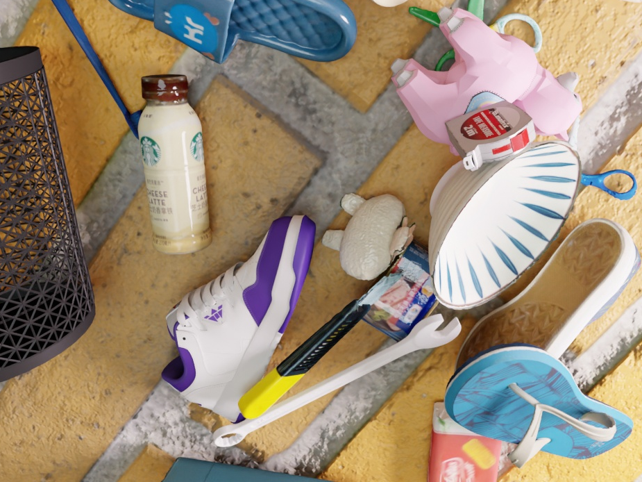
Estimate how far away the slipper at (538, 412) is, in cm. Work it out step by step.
Edges: (465, 362), (597, 455)
Physical size parallel to the image plane: about 15.4 cm
Apparent size = sqrt((597 - 465)^2 + (455 - 362)^2) = 161 px
Focal length: about 640 px
Distance from the camera = focal length * physical size / apparent size = 640 * 15.4 / 161 = 61.2 cm
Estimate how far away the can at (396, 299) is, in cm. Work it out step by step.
Edges: (426, 250), (377, 329)
Physical size parallel to the image plane: about 9.3 cm
Apparent size = sqrt((426 - 377)^2 + (329 - 250)^2) = 93 px
Distance from the camera = focal length * physical size / apparent size = 640 * 9.3 / 93 = 64.0 cm
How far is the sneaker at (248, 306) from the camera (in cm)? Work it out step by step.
Edges: (294, 215), (202, 407)
Physical size parallel to the image plane: about 20.9 cm
Apparent size = sqrt((294 - 202)^2 + (407 - 215)^2) = 213 px
Distance from the camera = focal length * physical size / apparent size = 640 * 20.9 / 213 = 62.8 cm
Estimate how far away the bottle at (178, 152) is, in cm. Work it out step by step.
Edges: (163, 74), (184, 253)
Physical size parallel to the image plane: about 16.8 cm
Apparent size = sqrt((184 - 163)^2 + (253 - 74)^2) = 180 px
Distance from the camera = focal length * physical size / apparent size = 640 * 16.8 / 180 = 59.7 cm
